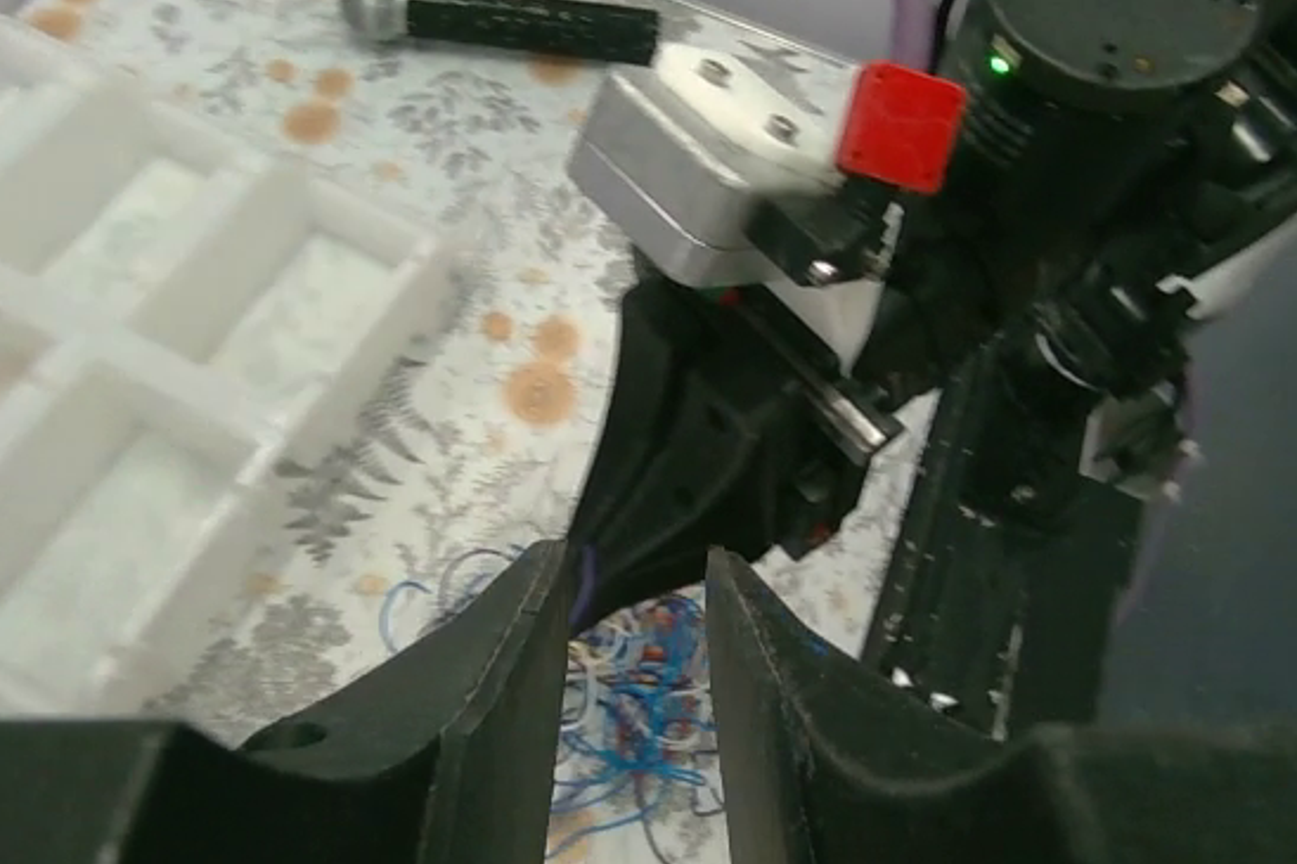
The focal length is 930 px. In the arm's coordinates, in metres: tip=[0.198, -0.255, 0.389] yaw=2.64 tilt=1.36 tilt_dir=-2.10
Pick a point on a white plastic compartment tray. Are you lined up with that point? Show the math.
White plastic compartment tray: pixel (155, 311)
Spot straight below the gripper: (551, 821)
Error right in the picture ≈ -0.227 m
Error up in the picture ≈ 0.244 m
Picture right, in the arm's axes = (cos(yaw), sin(yaw)) = (cos(2.64), sin(2.64)) = (-0.877, 0.481)
Picture up, in the arm's axes = (-sin(yaw), cos(yaw)) = (-0.481, -0.877)
Move = error right × picture right + error up × picture up = -0.227 × (-0.877, 0.481) + 0.244 × (-0.481, -0.877) = (0.082, -0.323) m
New position = tip + move = (0.198, -0.255) + (0.082, -0.323) = (0.280, -0.578) m
Length of the move = √(0.082² + (-0.323)²) = 0.333 m
Lined up (within 0.02 m)? 0.333 ≥ 0.02, so no
